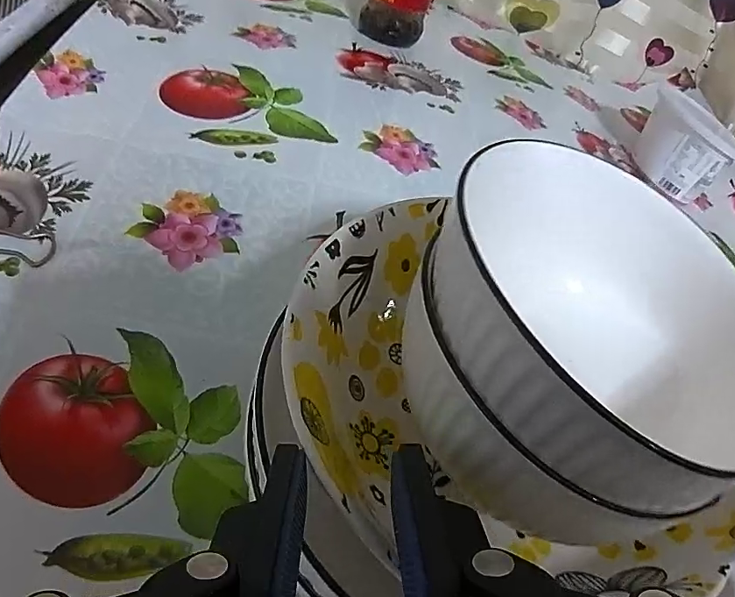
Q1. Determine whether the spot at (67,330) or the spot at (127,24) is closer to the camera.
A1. Of the spot at (67,330) and the spot at (127,24), the camera is closer to the spot at (67,330).

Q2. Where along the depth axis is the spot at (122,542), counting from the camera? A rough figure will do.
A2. From the viewpoint of this photo, the spot at (122,542) is 167 millimetres away.

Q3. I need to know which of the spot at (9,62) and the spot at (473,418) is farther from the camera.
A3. In terms of distance to the camera, between the spot at (9,62) and the spot at (473,418) the larger belongs to the spot at (9,62).

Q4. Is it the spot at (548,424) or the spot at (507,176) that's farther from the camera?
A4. Between the spot at (548,424) and the spot at (507,176), the more distant from the lens is the spot at (507,176).

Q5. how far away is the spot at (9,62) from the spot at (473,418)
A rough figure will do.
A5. From the spot at (473,418) to the spot at (9,62) it is 473 millimetres.

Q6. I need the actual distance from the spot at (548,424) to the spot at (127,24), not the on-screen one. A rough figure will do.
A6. Between the spot at (548,424) and the spot at (127,24), the distance is 440 millimetres.

